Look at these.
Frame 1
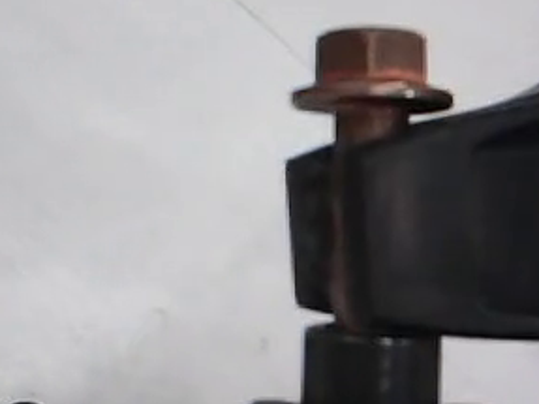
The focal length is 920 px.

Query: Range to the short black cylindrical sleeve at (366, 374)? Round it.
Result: Approximately 11 cm
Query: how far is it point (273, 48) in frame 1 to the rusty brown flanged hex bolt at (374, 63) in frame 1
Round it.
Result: Approximately 68 cm
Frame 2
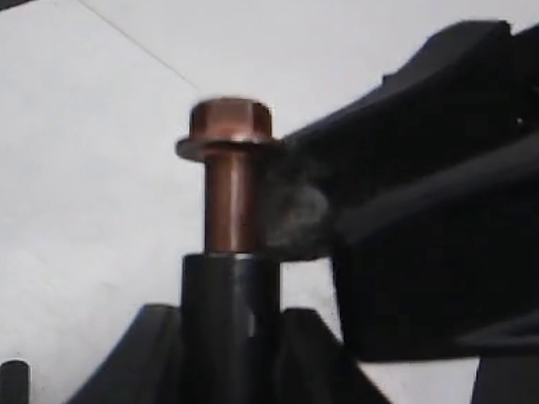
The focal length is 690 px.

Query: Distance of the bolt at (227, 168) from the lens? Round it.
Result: Approximately 12 cm
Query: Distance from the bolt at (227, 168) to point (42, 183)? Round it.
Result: Approximately 45 cm
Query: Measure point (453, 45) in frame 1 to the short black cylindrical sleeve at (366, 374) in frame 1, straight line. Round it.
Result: Approximately 64 cm
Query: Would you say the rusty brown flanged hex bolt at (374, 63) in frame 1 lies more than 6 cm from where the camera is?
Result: Yes
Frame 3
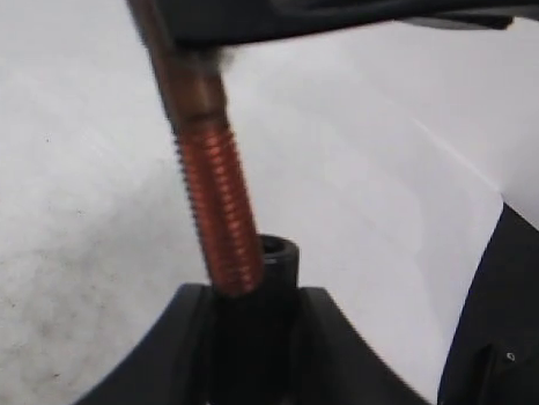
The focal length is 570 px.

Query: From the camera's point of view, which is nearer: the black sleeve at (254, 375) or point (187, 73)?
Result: Point (187, 73)
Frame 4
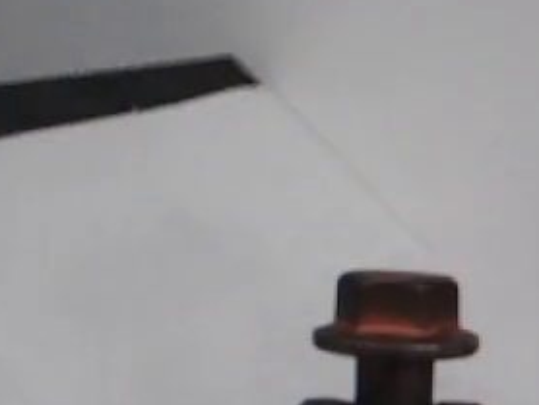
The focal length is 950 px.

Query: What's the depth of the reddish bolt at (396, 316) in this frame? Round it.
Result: Approximately 11 cm
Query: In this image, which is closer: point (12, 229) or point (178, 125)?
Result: Point (12, 229)
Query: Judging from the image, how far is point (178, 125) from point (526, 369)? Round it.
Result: Approximately 32 cm
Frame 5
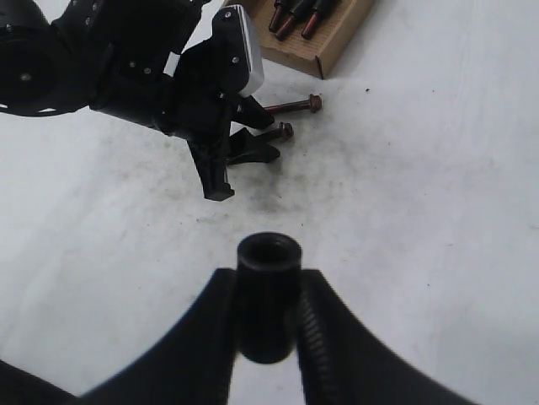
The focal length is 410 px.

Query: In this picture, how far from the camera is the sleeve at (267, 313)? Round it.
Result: Approximately 11 cm
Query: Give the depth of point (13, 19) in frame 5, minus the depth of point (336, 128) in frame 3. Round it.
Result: -38 cm
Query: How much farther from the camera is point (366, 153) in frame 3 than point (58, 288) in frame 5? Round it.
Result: 15 cm
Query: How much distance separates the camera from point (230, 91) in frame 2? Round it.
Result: Approximately 77 cm
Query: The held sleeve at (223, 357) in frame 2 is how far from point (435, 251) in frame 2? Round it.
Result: Approximately 4 cm
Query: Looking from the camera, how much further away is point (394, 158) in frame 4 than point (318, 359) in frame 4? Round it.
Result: Approximately 16 cm
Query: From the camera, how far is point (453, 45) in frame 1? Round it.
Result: Approximately 71 cm
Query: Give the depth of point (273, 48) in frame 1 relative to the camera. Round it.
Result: Approximately 78 cm
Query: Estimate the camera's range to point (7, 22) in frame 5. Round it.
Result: Approximately 25 cm
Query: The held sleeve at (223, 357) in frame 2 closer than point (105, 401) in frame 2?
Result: No
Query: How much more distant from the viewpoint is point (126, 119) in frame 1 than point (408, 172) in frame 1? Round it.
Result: Approximately 50 cm
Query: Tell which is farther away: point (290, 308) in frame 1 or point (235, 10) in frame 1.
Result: Point (235, 10) in frame 1
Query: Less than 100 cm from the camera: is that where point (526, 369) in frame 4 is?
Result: Yes
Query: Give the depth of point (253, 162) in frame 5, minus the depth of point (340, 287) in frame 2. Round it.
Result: 35 cm
